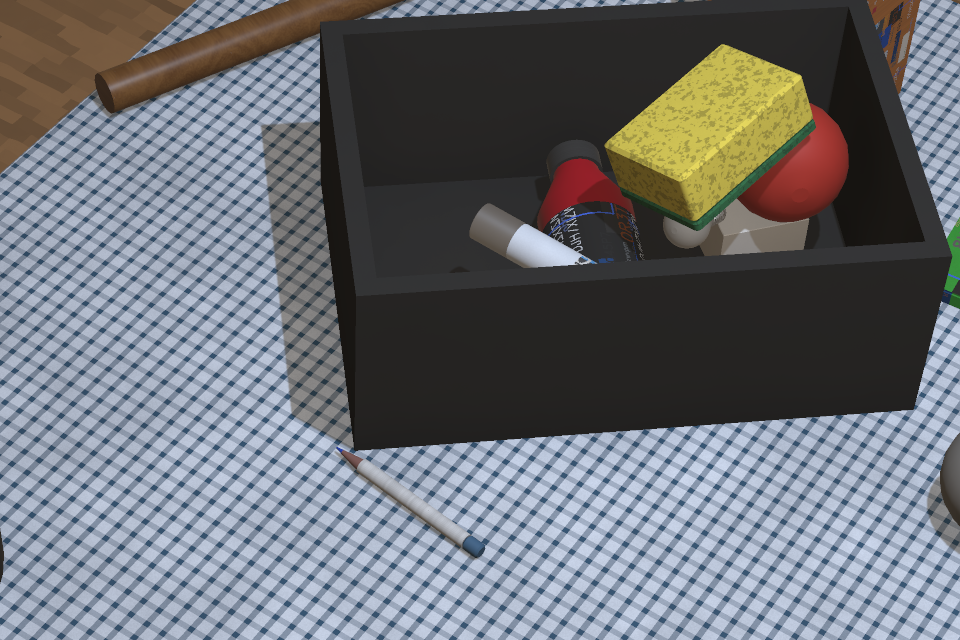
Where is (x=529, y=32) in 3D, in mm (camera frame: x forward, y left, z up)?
(1451, -27, 155)

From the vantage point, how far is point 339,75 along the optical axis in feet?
4.638

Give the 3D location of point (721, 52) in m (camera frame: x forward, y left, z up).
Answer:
(1.420, -0.128, 0.142)

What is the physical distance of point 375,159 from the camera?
1508 millimetres

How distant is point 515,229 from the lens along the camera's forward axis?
140.4cm

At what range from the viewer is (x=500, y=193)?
152.5cm

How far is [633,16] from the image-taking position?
145.4cm

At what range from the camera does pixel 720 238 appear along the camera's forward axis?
1.466m

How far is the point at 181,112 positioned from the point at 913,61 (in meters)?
0.440

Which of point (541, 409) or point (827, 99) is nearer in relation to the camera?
point (541, 409)

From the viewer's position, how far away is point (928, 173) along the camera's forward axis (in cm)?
155.4

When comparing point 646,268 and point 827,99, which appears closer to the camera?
point 646,268

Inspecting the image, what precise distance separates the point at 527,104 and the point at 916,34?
0.284 meters

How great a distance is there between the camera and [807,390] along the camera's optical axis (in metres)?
1.410

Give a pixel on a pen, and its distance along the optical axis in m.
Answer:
(415, 504), 1.367 m

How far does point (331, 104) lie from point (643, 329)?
20.3cm

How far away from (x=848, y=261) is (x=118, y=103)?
45.3 centimetres

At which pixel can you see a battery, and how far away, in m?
[520,240], 1.401 m
